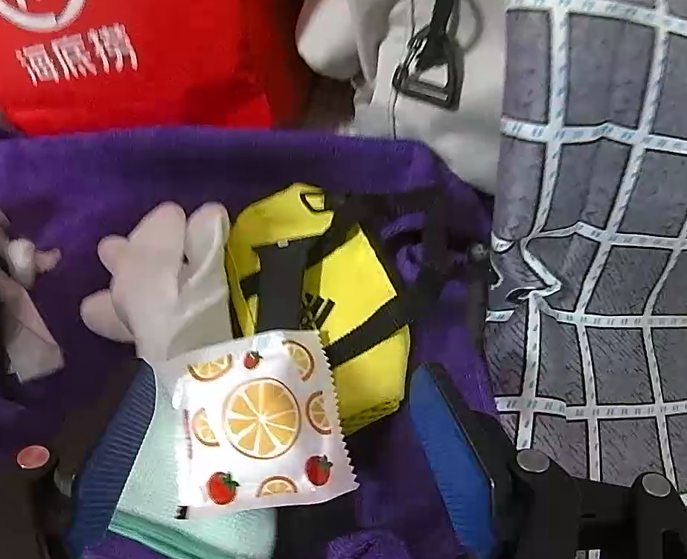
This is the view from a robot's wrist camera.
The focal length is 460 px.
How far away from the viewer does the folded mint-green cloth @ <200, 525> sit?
roughly 0.131 metres

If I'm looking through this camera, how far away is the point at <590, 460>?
roughly 0.150 metres

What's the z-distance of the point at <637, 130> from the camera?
roughly 0.130 metres

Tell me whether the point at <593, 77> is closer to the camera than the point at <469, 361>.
yes

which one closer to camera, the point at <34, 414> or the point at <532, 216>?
the point at <532, 216>

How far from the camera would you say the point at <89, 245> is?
roughly 0.244 metres

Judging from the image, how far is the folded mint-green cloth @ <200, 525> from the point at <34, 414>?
roughly 0.124 metres

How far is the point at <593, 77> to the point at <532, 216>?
roughly 0.054 metres

